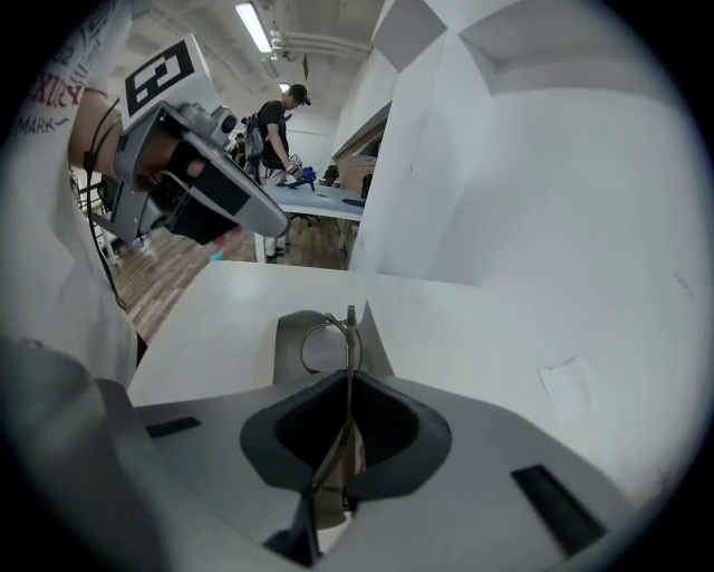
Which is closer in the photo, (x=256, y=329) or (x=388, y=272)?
(x=256, y=329)

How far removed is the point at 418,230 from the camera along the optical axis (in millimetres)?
515

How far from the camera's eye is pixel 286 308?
0.197 metres

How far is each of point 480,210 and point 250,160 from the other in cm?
164.1

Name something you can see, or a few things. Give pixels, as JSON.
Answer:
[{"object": "thin wire-framed glasses", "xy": [326, 341]}]

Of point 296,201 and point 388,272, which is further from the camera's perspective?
point 296,201

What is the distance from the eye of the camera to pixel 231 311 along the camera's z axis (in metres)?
0.172

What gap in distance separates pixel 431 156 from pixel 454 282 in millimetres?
375

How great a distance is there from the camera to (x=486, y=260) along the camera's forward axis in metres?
0.369

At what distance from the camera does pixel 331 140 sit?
12.957 feet

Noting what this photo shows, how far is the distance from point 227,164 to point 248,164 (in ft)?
5.301

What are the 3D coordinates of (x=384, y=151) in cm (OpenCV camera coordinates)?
(12.7, -58.2, 59.9)

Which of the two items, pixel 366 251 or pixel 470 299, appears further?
pixel 366 251

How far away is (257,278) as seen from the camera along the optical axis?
0.224 metres

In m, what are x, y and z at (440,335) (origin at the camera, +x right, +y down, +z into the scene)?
(0.124, 0.070, 0.223)

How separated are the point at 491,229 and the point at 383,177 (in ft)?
1.465

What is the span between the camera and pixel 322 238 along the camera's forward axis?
2.332m

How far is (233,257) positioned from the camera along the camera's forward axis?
1518 millimetres
